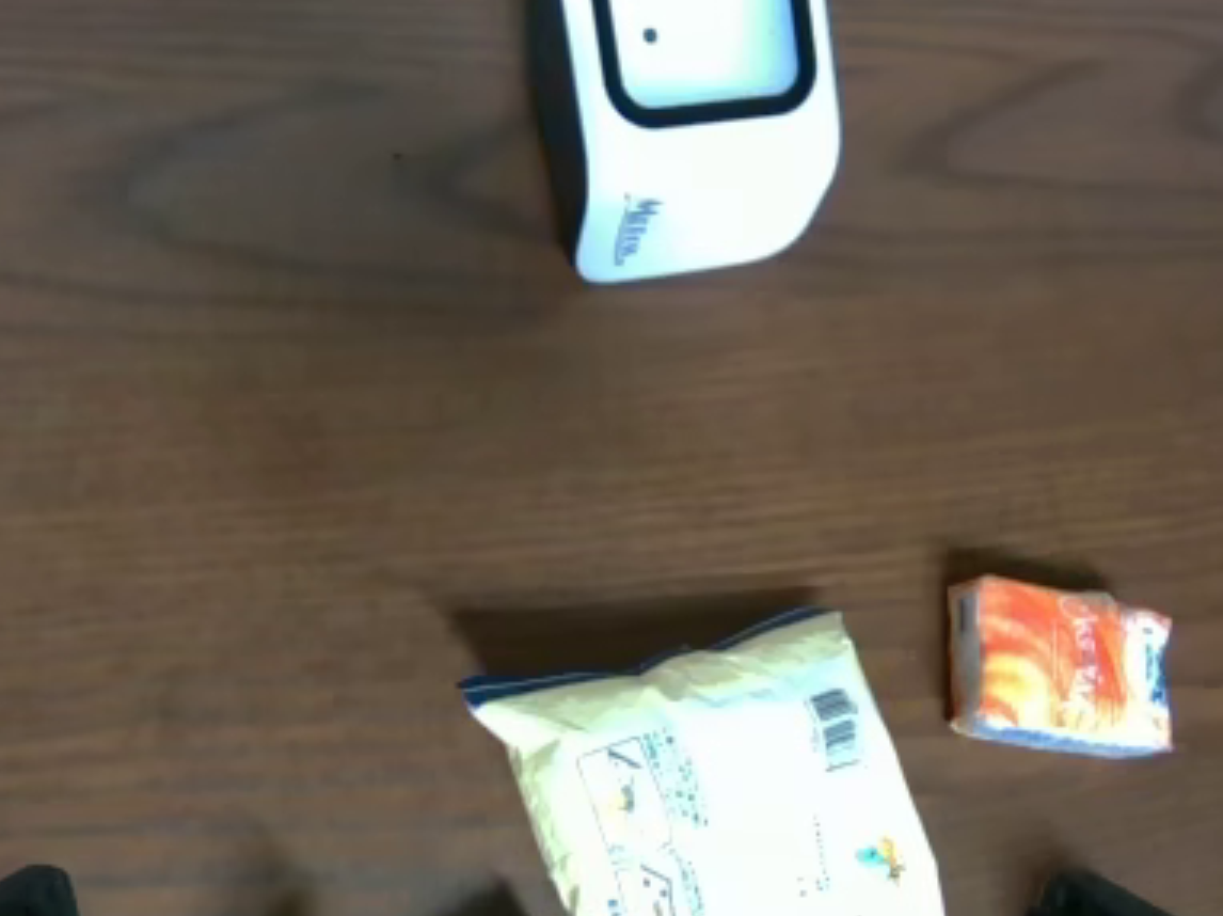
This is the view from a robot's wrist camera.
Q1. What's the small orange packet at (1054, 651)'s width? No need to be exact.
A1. 7 centimeters.

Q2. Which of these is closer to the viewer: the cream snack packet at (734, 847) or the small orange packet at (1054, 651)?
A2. The cream snack packet.

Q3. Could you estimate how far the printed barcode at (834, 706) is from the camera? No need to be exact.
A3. 31 centimeters.

